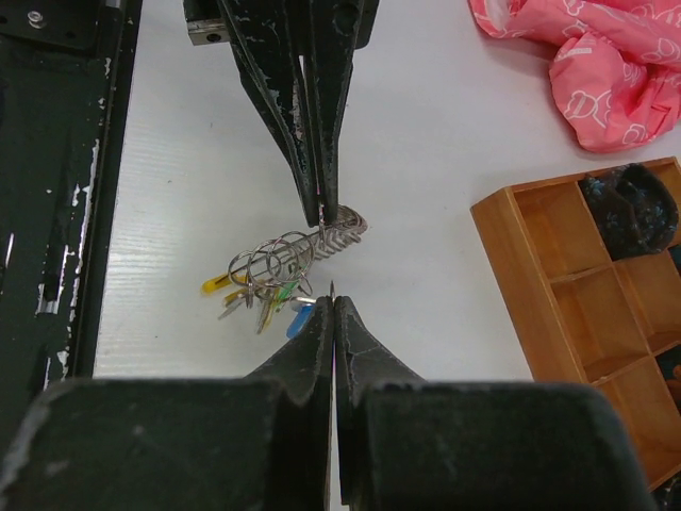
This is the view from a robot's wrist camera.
measured depth of pixel [214, 19]	0.17 m.
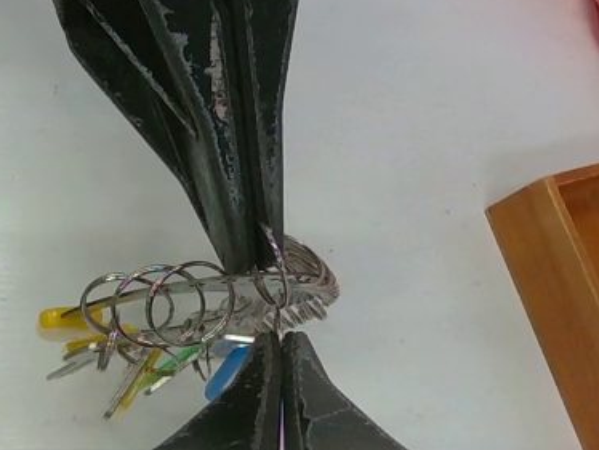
measured depth of pixel [69, 56]	0.29 m.
